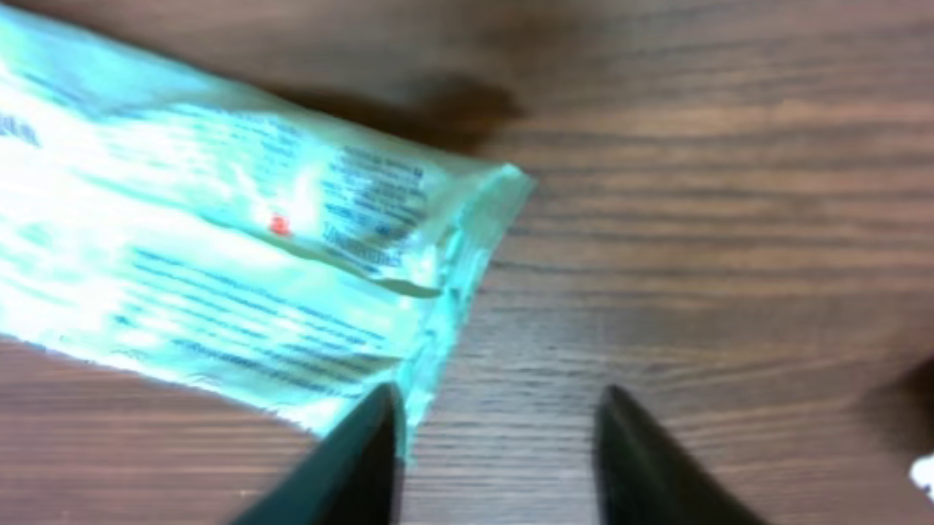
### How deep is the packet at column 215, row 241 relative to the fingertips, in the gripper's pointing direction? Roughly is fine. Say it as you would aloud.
Four centimetres.

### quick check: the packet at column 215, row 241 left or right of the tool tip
Left.

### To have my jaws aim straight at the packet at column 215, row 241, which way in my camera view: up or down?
Up.

